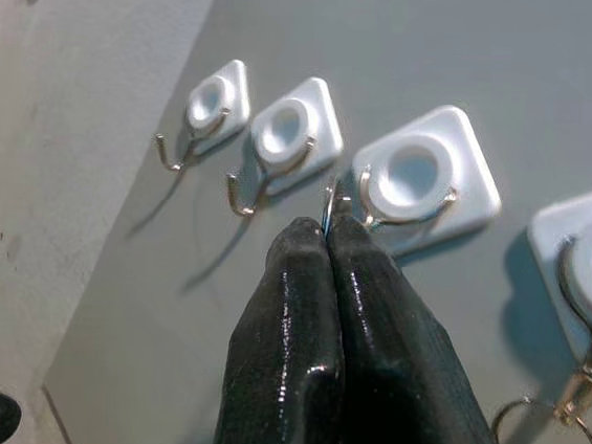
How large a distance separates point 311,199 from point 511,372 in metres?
0.088

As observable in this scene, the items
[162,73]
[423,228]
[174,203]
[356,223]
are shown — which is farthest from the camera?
[162,73]

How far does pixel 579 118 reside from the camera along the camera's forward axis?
115mm

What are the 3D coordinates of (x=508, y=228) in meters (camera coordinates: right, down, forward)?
(0.060, 0.002, 0.121)

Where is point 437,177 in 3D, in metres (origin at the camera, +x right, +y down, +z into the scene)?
(0.045, -0.014, 0.134)

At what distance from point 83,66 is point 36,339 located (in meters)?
0.234

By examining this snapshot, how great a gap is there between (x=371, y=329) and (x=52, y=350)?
281 millimetres

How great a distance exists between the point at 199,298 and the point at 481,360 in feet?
0.403

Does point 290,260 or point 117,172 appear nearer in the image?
point 290,260

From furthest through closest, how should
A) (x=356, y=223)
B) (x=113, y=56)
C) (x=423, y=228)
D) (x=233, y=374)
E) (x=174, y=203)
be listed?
(x=113, y=56), (x=174, y=203), (x=423, y=228), (x=356, y=223), (x=233, y=374)

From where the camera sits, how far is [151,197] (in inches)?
9.49

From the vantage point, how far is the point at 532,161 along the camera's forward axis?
0.394ft

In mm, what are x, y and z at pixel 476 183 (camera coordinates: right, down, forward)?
(54, -11, 127)

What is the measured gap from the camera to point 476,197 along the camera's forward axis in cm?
12.7

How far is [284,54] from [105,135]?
0.173m

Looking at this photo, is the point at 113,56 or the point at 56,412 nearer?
the point at 56,412

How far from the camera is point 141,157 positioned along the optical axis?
0.260m

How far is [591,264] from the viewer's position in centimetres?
10.4

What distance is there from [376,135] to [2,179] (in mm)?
438

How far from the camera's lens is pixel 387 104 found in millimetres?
152

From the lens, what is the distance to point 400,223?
0.139 meters

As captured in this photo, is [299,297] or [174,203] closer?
[299,297]

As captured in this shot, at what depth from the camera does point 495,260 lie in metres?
0.121
